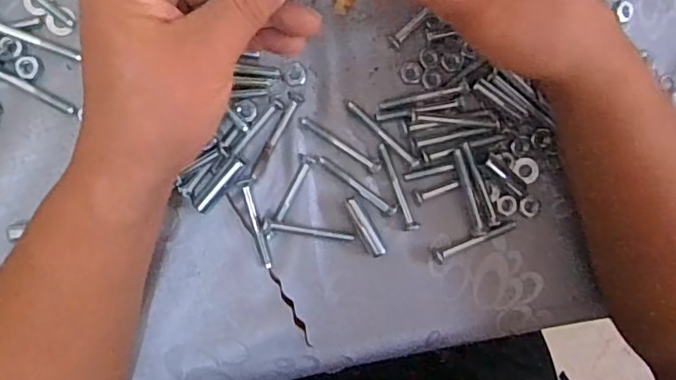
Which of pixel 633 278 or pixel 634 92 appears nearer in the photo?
pixel 634 92

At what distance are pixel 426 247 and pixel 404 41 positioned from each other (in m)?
0.128

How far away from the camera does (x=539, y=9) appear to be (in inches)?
10.16

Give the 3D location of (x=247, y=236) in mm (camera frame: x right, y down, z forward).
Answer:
(-55, 28, 351)

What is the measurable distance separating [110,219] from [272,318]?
0.415 feet

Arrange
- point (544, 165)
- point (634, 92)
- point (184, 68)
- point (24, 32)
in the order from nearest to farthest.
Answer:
point (184, 68), point (634, 92), point (24, 32), point (544, 165)

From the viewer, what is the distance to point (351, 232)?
13.97 inches

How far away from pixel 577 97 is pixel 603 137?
0.028 meters

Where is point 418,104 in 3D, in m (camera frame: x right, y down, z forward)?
(0.051, -0.053, 0.362)

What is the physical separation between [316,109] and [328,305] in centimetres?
12.1

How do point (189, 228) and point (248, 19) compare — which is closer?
point (248, 19)

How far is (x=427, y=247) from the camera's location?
363 mm

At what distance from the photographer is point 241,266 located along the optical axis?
35.1 centimetres

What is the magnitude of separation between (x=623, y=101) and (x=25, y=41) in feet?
1.069

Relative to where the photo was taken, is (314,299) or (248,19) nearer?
(248,19)

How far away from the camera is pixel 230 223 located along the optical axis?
0.350m

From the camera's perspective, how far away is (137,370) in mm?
348

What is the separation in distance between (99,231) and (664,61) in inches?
14.02

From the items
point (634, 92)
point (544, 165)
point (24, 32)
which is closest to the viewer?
point (634, 92)

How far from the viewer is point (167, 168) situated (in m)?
0.262

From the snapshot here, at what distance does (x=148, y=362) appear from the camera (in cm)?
34.8

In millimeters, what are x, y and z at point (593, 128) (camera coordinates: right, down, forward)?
(134, -32, 302)

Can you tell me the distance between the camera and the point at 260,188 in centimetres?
35.0
